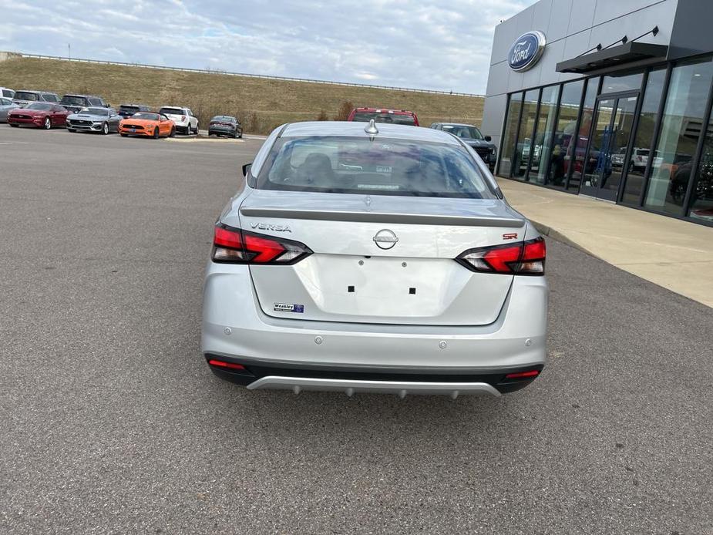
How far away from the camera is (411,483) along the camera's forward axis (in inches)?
106

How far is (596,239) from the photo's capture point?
9094 mm

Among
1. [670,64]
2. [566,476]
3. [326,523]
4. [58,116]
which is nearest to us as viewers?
[326,523]

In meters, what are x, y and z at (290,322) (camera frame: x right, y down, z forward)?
(-0.31, 0.26, 2.66)

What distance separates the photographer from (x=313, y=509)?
247cm

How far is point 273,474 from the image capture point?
2.70 meters

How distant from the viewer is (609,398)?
370 cm

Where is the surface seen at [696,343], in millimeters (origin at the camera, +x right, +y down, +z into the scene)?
(2910, 650, 4816)

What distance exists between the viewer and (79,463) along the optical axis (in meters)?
2.66

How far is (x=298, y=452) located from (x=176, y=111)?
3757 centimetres

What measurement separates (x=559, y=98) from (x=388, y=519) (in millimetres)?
17716

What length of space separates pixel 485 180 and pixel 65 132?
31.6 meters

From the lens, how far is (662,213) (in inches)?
494

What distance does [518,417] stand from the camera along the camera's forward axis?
3385 millimetres

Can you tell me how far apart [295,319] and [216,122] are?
40.0 metres

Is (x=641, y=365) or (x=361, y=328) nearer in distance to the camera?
(x=361, y=328)

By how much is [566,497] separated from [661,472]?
628 millimetres

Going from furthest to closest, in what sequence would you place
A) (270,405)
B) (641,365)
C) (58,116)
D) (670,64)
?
(58,116), (670,64), (641,365), (270,405)

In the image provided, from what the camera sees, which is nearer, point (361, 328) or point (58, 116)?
point (361, 328)

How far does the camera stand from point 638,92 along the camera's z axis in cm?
1366

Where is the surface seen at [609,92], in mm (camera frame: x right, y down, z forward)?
(6787, -4687, 15102)

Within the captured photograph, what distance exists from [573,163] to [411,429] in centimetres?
1543

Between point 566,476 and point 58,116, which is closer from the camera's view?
point 566,476
